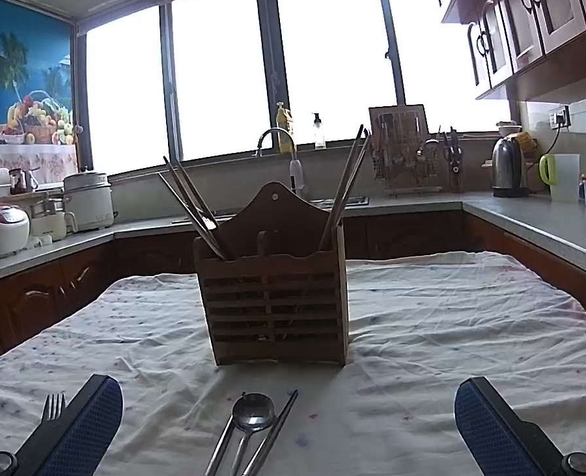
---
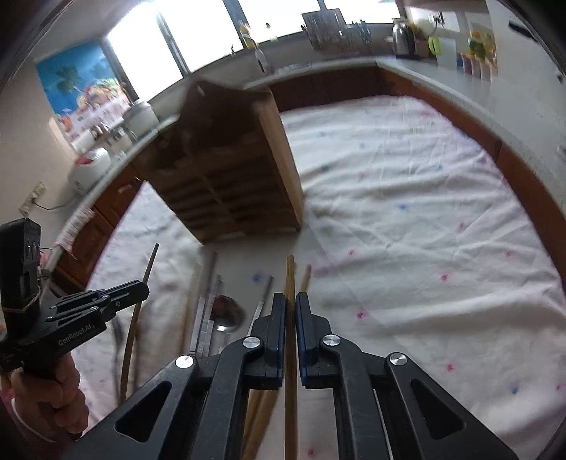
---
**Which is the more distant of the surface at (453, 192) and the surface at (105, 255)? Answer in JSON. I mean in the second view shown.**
{"estimate": "surface at (105, 255)"}

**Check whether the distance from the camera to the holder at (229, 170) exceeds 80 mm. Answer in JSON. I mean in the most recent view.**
{"estimate": true}

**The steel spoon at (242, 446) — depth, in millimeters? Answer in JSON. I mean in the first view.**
{"estimate_mm": 273}

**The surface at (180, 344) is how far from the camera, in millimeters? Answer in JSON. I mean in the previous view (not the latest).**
{"estimate_mm": 487}

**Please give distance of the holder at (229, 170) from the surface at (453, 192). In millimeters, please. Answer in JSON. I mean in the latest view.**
{"estimate_mm": 245}

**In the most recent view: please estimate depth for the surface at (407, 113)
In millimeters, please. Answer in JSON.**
{"estimate_mm": 331}

